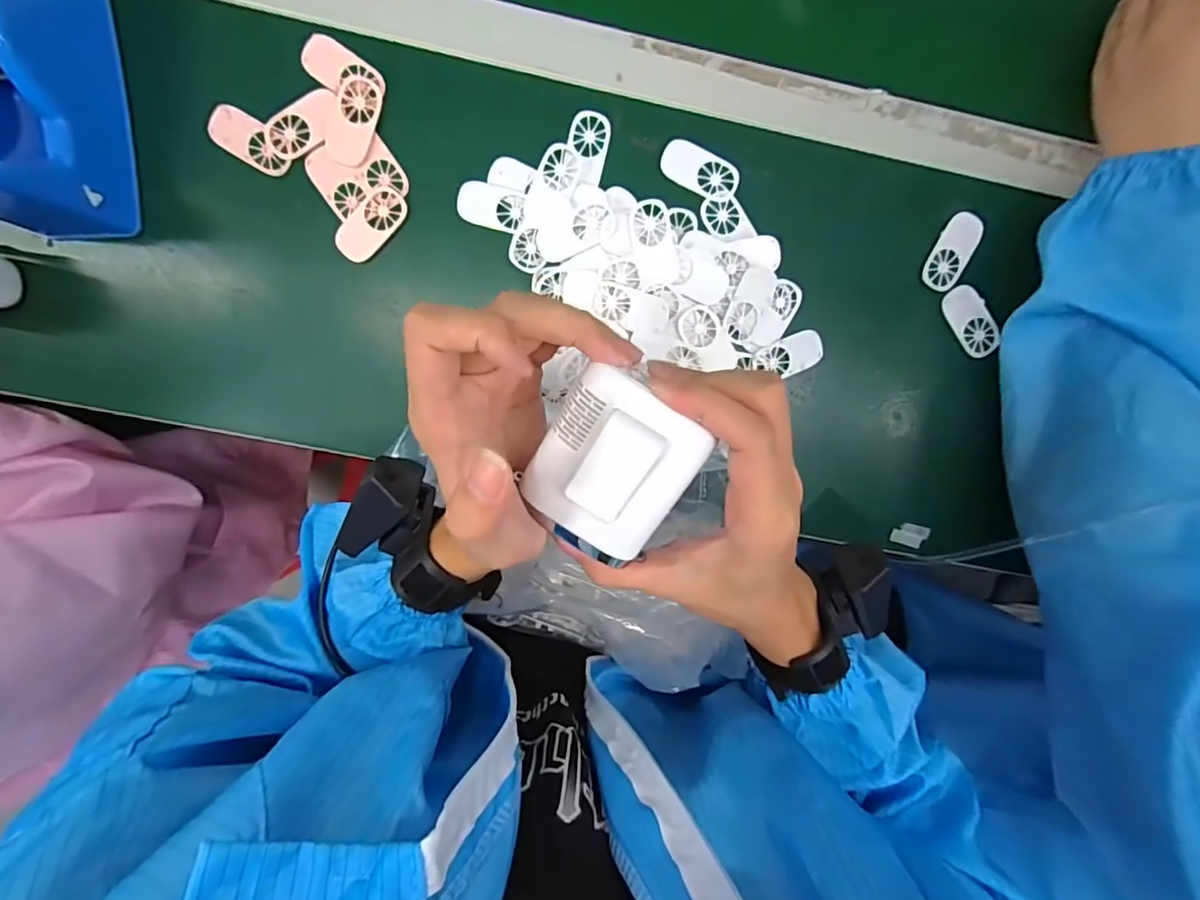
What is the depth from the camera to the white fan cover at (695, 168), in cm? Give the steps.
Opposite edges: (662, 152), (736, 190)
Actual span across the view ≈ 6.1 cm
Span in pixels = √((736 − 662)² + (190 − 152)²) = 83 px
Focal length ≈ 550 px
Depth = focal length × actual span / span in pixels = 550 × 6.1 / 83 = 40.4 cm
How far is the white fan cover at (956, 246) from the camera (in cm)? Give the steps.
Opposite edges: (974, 214), (930, 289)
Actual span across the view ≈ 6.6 cm
Span in pixels = √((974 − 930)² + (289 − 214)²) = 87 px
Depth = focal length × actual span / span in pixels = 550 × 6.6 / 87 = 41.7 cm
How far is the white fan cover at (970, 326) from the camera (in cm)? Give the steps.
Opposite edges: (951, 289), (988, 355)
Actual span across the view ≈ 6.0 cm
Span in pixels = √((988 − 951)² + (355 − 289)²) = 76 px
Depth = focal length × actual span / span in pixels = 550 × 6.0 / 76 = 43.4 cm
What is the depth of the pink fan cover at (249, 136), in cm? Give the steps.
Opposite edges: (210, 115), (291, 166)
Actual span across the view ≈ 6.7 cm
Span in pixels = √((291 − 210)² + (166 − 115)²) = 96 px
Depth = focal length × actual span / span in pixels = 550 × 6.7 / 96 = 38.4 cm
